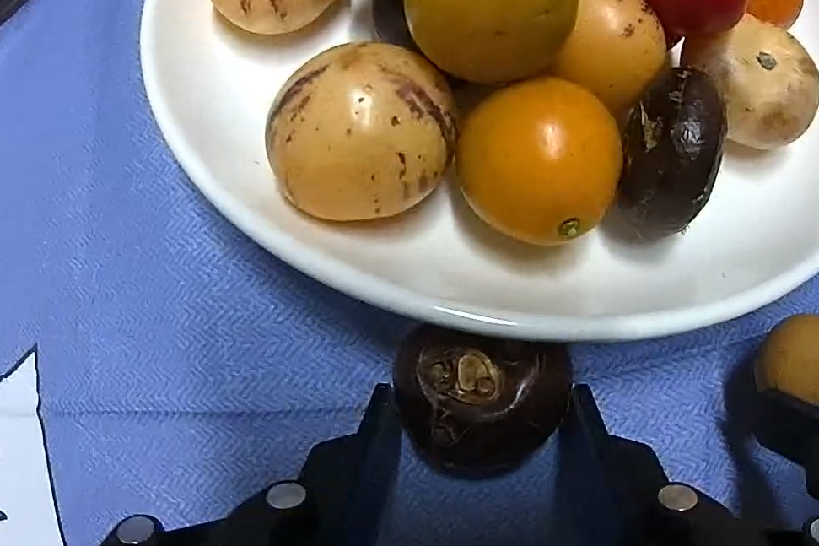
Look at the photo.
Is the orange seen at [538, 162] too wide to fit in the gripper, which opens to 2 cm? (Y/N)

Y

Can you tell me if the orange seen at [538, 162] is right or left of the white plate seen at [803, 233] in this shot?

Left

